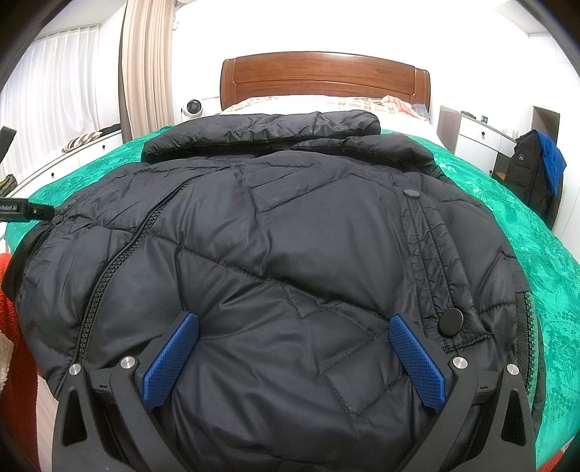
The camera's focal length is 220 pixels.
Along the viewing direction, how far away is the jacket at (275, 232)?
roughly 112 mm
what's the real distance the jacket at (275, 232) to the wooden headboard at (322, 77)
roughly 1984 mm
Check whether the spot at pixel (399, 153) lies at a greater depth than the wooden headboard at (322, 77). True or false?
false
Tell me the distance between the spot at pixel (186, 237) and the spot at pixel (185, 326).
roughly 49 mm
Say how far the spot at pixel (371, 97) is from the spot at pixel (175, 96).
roughly 2103 mm
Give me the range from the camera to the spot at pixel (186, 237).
roughly 110 mm
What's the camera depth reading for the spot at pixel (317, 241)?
roughly 110 mm
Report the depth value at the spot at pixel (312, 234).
roughly 113 mm
